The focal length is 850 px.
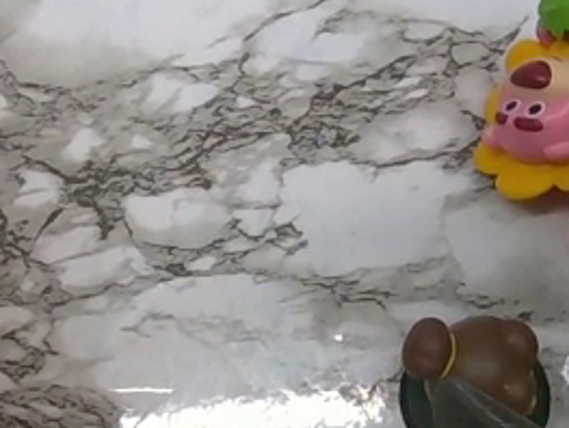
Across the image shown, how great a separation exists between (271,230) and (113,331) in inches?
2.66

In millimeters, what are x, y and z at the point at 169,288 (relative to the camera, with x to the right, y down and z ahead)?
(-41, 27, 302)

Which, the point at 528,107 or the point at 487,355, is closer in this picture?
the point at 487,355

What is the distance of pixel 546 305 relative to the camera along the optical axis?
11.07 inches

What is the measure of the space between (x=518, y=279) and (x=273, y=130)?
0.101m

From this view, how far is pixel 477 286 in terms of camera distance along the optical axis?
0.940 ft

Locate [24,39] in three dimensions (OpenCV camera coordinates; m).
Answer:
(-0.105, -0.070, 0.342)

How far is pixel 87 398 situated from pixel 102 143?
0.097 m

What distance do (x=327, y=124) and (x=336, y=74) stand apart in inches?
0.76

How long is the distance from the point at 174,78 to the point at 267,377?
0.391 feet

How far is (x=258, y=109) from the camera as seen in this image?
317 mm

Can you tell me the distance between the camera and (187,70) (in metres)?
0.326

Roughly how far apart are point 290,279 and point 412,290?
0.042 meters

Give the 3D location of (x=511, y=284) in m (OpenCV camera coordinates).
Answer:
(0.075, 0.024, 0.285)

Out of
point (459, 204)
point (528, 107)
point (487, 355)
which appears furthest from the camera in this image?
point (459, 204)

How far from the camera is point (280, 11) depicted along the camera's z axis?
0.327m

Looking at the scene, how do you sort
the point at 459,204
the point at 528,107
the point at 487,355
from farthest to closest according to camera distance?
1. the point at 459,204
2. the point at 528,107
3. the point at 487,355

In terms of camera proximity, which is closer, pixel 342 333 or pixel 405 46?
pixel 342 333

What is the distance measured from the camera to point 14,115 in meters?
0.333

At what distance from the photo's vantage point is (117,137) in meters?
0.323

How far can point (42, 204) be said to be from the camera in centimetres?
32.0

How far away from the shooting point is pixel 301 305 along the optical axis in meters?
0.293
